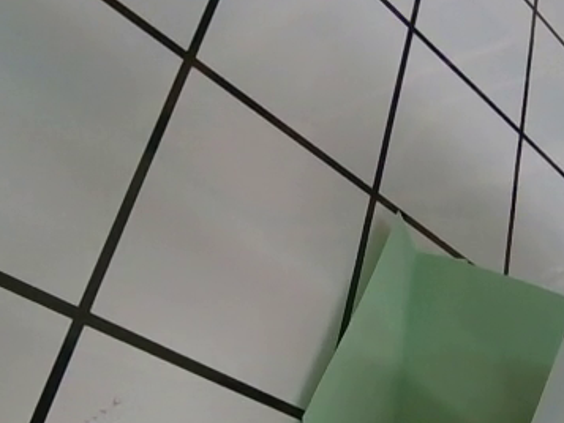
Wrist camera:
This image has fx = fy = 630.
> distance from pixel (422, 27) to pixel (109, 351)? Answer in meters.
~0.232 m.
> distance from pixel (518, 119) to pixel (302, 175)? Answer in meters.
~0.182 m.
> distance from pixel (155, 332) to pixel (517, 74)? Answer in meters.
~0.284 m.
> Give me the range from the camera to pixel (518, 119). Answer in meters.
~0.369 m.
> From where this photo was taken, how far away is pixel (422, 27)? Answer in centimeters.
~32.5 cm.
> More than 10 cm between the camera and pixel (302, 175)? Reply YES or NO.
YES.
